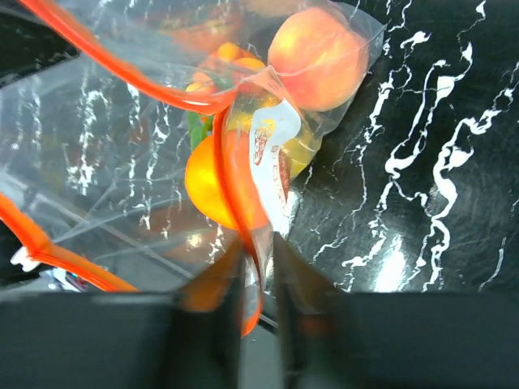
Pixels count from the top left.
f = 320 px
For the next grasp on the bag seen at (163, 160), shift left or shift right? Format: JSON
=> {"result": "left"}
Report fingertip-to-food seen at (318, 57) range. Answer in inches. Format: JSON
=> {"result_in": 6.3}
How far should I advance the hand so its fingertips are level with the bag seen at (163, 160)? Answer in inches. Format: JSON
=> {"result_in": 8.8}
